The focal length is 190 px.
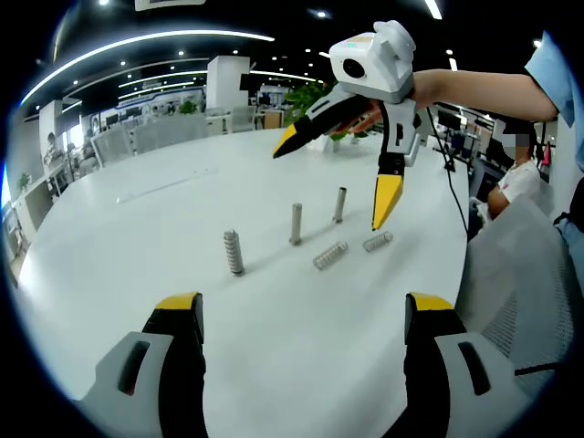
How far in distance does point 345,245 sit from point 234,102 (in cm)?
538.3

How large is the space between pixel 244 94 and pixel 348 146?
4897 mm

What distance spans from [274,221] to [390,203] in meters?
0.196

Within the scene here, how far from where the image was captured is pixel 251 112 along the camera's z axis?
302.0 cm

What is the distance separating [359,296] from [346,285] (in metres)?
0.020

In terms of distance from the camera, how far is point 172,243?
0.236m

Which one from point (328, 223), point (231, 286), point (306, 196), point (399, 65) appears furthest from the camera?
point (306, 196)

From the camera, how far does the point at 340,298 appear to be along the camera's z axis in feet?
0.612

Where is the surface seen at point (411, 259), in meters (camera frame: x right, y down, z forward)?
(0.158, 0.066, 0.238)

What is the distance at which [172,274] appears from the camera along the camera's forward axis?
0.190 m

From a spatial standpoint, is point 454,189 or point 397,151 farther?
point 454,189

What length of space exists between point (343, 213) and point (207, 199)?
0.858 ft

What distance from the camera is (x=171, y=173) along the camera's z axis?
0.471 meters

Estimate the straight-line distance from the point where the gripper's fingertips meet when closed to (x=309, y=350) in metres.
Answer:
0.064

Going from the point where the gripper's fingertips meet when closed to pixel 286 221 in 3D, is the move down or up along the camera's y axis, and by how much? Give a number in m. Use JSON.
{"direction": "up", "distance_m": 0.046}

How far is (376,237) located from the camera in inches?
10.31

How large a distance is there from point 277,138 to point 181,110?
2824mm

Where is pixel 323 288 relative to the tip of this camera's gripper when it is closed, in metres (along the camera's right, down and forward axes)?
(0.022, 0.024, 0.082)

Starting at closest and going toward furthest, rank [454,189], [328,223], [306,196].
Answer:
1. [328,223]
2. [306,196]
3. [454,189]

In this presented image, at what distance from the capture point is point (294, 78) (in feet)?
16.785

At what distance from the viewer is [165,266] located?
197 millimetres

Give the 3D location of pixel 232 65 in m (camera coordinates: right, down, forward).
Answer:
(-1.818, -3.960, 3.813)

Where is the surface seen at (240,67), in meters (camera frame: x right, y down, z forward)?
(-1.620, -3.965, 3.955)

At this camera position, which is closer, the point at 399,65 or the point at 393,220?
the point at 399,65

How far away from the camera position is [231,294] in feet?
0.597

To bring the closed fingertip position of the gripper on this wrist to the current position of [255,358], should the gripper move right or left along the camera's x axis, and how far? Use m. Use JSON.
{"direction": "left", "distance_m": 0.041}

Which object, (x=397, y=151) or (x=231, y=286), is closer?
(x=397, y=151)
